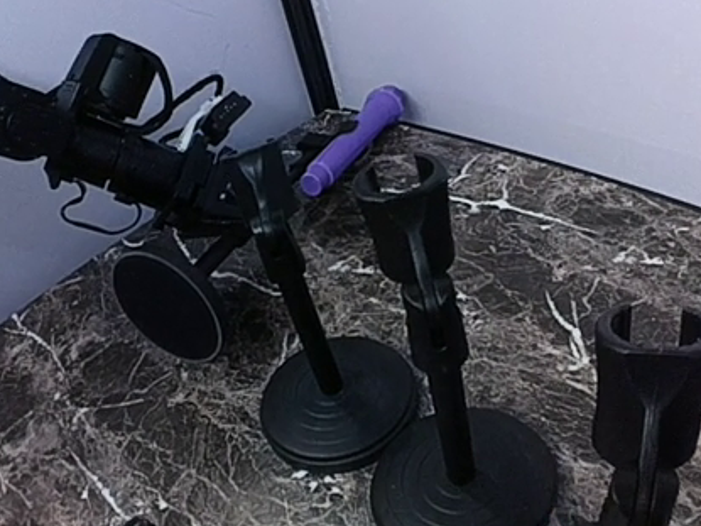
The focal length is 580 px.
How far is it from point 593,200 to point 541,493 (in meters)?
0.313

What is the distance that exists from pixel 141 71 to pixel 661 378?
1.484 ft

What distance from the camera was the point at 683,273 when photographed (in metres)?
0.416

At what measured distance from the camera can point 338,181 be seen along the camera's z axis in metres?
0.643

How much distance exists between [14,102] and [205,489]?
32.1 cm

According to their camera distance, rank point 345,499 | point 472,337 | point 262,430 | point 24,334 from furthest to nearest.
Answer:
1. point 24,334
2. point 472,337
3. point 262,430
4. point 345,499

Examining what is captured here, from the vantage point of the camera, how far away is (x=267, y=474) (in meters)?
0.368

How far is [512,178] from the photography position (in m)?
0.572

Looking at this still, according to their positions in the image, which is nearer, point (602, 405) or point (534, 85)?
point (602, 405)

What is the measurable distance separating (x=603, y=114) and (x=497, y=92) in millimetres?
133

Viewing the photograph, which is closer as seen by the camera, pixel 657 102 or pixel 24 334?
pixel 657 102

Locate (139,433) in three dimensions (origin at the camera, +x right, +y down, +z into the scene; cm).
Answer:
(-16.5, 13.3, 41.9)

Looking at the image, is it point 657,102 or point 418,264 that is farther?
point 657,102

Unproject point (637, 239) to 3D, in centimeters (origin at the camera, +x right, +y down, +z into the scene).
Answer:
(24.9, -2.0, 45.9)

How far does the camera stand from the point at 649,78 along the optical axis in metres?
0.465

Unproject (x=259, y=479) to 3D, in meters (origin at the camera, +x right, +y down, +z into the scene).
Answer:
(-0.061, 0.145, 0.367)

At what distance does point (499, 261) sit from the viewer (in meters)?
0.480

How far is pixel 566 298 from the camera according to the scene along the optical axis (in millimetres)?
430

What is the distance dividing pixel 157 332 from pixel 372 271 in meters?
0.193

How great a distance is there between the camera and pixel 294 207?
330 mm

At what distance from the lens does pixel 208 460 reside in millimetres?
386

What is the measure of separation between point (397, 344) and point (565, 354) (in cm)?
12.6

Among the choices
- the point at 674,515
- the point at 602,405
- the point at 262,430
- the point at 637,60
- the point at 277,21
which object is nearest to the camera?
the point at 602,405
